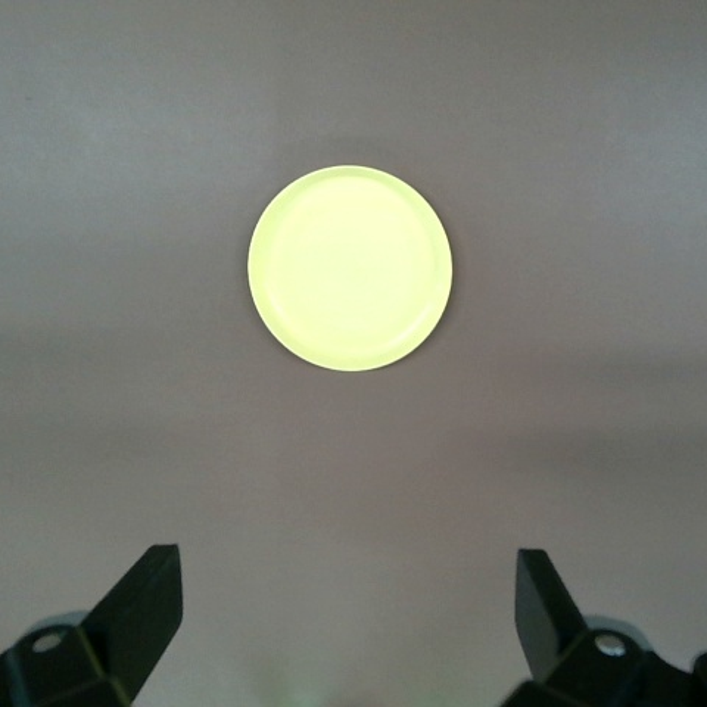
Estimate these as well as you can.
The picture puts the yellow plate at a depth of 51.9 centimeters.
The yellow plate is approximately 18.5 centimeters in width.
